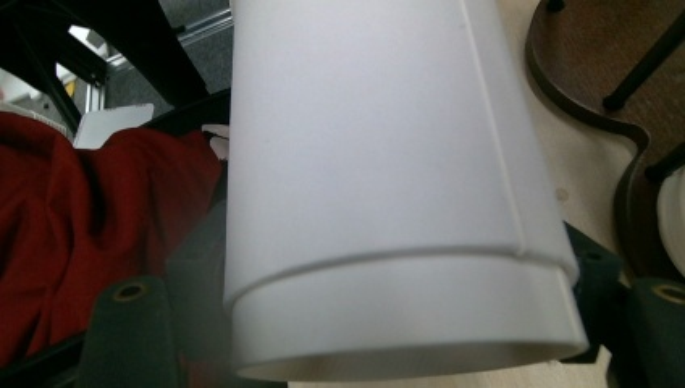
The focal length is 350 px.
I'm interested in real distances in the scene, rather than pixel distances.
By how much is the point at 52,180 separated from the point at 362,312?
295 mm

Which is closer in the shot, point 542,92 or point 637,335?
point 637,335

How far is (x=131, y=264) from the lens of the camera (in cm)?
22.2

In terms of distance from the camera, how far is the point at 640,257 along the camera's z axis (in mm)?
144

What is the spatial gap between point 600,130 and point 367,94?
168mm

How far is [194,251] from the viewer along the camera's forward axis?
0.07 metres

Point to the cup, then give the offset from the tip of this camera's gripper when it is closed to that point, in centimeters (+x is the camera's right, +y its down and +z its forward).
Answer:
(388, 180), offset (-0.1, -0.9, -5.6)

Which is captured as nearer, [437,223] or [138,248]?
[437,223]

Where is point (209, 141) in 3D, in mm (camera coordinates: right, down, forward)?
(-124, -49, 328)

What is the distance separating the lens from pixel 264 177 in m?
0.06

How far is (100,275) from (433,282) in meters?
0.23

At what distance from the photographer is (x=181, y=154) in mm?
313

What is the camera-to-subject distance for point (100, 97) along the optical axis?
1292 mm

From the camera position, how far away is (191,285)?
0.07 m

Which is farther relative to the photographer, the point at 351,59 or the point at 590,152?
the point at 590,152

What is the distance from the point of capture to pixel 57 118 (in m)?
1.29

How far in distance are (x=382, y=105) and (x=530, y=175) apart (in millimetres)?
30

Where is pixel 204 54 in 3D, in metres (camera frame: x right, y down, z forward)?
(-0.466, -0.472, 1.186)
